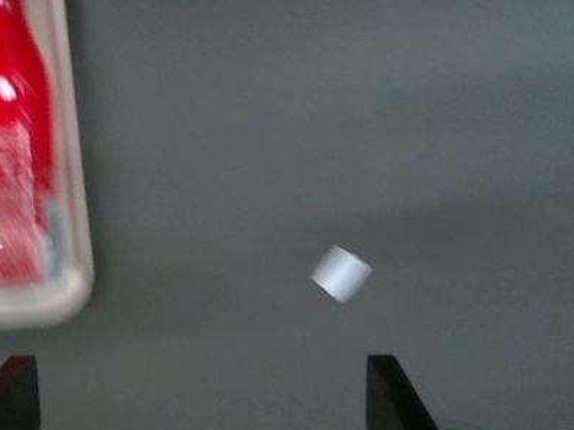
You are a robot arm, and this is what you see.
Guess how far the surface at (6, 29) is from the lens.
I'd estimate 27 cm.
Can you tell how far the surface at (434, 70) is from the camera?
Around 35 cm.
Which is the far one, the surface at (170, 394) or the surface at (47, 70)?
The surface at (170, 394).
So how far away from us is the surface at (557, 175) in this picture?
About 38 cm.
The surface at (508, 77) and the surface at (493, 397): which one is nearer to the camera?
The surface at (508, 77) is closer to the camera.
